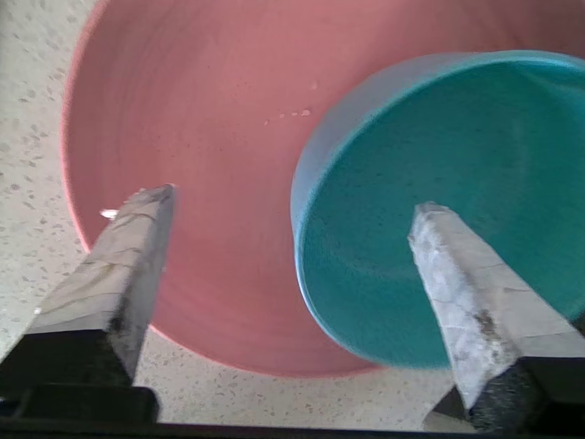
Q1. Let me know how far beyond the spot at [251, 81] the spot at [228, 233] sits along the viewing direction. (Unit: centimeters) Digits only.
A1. 2.8

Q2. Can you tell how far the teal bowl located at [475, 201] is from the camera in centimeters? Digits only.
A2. 18.6

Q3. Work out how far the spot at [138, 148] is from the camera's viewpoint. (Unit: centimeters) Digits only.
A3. 15.6

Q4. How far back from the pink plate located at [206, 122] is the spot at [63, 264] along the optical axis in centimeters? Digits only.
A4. 3.1

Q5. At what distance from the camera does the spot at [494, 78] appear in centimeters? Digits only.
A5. 16.0

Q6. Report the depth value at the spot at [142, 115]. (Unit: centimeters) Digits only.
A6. 15.2

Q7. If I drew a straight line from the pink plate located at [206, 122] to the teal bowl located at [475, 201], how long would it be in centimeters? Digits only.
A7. 12.4

